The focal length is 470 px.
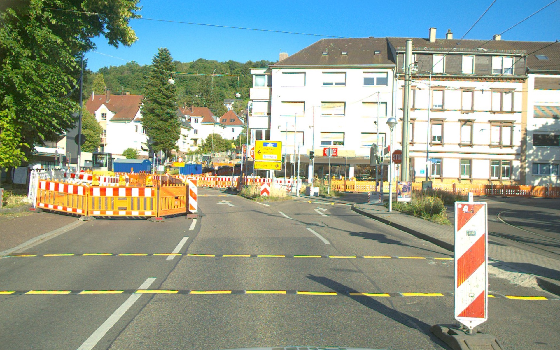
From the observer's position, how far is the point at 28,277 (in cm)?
685

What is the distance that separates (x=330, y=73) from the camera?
161ft

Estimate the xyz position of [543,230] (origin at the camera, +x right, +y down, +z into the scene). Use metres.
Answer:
(8.54, 1.85, 15.53)

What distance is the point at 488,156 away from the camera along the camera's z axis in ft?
156

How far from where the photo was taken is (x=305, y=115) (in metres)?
49.3

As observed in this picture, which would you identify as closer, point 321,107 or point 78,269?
point 78,269

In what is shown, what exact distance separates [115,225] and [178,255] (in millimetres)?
5902

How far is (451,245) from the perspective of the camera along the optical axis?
10539 millimetres

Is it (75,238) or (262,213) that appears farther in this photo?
(262,213)

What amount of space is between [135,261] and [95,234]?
4.13 metres

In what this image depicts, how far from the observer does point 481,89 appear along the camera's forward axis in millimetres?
47717

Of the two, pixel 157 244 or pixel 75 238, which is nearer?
pixel 157 244

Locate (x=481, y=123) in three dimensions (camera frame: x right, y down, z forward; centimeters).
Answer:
(1998, -471, 4773)

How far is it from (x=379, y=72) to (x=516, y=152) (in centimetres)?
1580

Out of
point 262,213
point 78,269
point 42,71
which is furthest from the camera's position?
point 262,213

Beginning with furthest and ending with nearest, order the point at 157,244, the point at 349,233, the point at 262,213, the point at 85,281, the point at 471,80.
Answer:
1. the point at 471,80
2. the point at 262,213
3. the point at 349,233
4. the point at 157,244
5. the point at 85,281

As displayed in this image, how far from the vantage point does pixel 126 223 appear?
47.0 feet

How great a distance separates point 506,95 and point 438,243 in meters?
42.2

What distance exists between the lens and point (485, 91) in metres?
47.7

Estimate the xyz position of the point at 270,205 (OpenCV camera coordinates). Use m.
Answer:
(-0.69, 1.54, 23.09)

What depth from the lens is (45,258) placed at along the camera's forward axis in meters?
8.57

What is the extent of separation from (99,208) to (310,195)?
1634 centimetres

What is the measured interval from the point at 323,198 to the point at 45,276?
2312 centimetres
